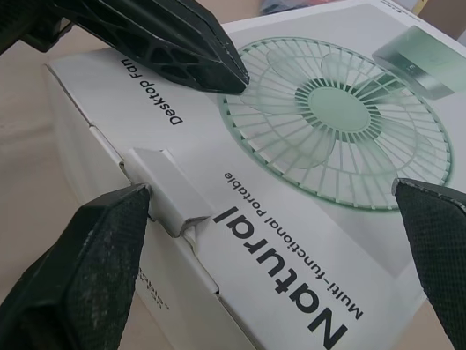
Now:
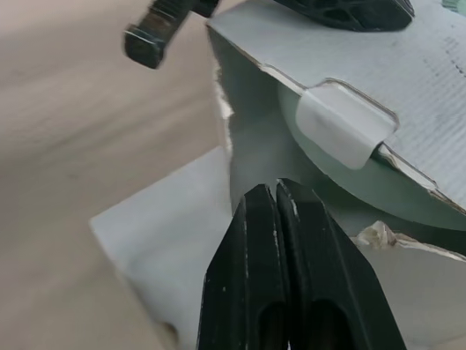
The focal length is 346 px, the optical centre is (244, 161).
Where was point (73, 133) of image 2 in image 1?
out of view
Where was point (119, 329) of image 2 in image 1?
out of view
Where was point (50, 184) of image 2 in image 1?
out of view
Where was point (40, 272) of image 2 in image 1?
out of view
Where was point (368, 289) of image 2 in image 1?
on the gripper
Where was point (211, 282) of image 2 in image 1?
on the gripper
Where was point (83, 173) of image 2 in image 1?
out of view
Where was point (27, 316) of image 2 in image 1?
out of view
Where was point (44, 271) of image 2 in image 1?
out of view
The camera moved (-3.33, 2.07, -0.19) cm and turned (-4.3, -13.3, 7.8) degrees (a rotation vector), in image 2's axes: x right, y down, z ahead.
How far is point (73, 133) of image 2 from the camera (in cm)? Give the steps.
Match in image 1: out of view, so can't triangulate
Depth ≈ 22.4 cm
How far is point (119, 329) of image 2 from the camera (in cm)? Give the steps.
Match in image 1: out of view, so can't triangulate
Depth ≈ 15.4 cm
